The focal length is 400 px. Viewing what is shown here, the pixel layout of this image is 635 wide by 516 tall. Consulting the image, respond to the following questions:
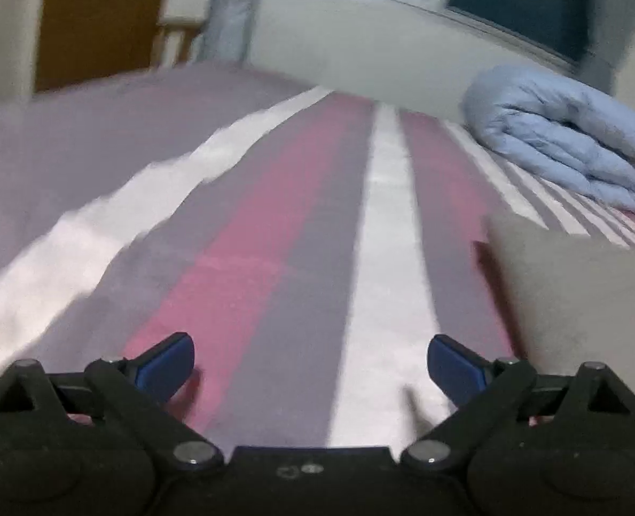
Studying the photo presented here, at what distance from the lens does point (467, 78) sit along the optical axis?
162.0 centimetres

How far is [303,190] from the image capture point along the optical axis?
40.4 cm

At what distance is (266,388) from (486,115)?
937 mm

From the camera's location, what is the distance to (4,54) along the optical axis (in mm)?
1483

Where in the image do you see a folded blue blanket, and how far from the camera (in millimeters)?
(563, 143), 826 millimeters

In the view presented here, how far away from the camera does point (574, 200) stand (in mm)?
731

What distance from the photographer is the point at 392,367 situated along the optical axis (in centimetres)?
20.7

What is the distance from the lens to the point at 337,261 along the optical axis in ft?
0.966

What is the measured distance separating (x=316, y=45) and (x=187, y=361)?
5.847 ft

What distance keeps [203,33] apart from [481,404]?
1869mm

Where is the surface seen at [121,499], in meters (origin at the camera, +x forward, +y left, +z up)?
(0.045, 0.029, -0.036)

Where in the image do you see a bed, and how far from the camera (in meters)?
[269, 223], 0.323 meters

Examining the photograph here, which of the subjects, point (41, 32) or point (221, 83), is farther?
point (41, 32)

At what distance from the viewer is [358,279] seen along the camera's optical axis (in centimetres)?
27.9

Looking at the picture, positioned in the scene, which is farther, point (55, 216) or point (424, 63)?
point (424, 63)

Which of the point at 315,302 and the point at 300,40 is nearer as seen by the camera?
the point at 315,302

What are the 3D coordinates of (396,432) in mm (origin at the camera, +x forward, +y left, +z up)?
(168, -36, -80)

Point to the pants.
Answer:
(616, 303)

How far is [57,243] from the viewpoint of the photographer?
228mm

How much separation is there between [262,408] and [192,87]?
0.753 m
